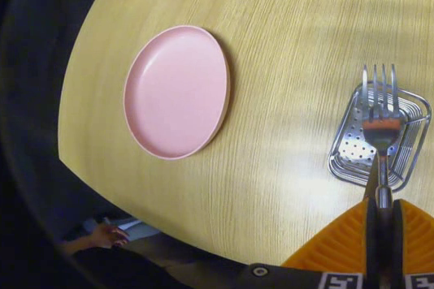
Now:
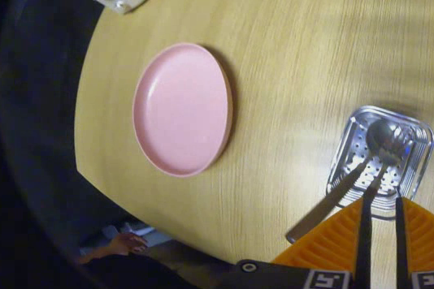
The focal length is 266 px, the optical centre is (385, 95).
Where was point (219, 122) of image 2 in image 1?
[215, 103]
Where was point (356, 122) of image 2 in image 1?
[351, 107]
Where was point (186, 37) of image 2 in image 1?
[185, 21]
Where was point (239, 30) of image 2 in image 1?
[240, 16]
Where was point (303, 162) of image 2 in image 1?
[298, 148]
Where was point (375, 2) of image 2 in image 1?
out of view
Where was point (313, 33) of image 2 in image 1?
[312, 22]
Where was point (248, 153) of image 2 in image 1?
[242, 136]
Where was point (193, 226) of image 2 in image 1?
[179, 214]
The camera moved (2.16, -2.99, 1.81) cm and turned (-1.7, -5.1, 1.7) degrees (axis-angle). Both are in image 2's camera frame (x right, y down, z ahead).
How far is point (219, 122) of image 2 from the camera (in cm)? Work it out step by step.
Same point in image 1: (215, 103)
Lens distortion: too large to triangulate
Estimated depth ≈ 29.9 cm
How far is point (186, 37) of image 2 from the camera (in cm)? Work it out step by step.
Same point in image 1: (185, 21)
Lens distortion: too large to triangulate
Estimated depth ≈ 32.8 cm
